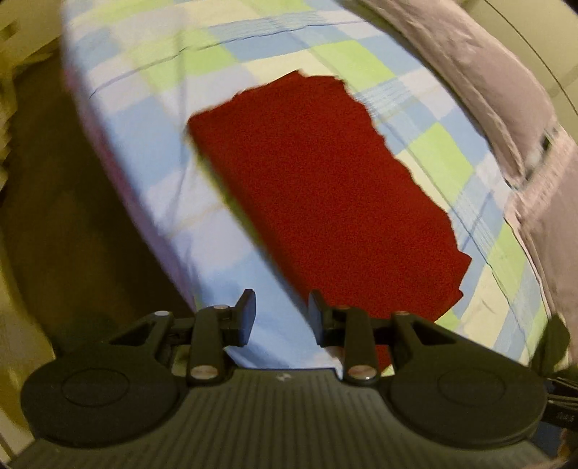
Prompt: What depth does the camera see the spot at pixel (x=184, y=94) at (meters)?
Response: 0.341 m

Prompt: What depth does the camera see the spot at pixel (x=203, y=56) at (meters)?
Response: 0.375 m

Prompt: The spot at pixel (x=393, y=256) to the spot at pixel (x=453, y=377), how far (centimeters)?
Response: 28.9 cm

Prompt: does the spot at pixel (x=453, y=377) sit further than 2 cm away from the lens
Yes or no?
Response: yes

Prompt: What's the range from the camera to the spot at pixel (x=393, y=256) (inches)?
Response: 12.7 in

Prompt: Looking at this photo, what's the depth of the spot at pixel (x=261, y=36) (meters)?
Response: 0.431 m

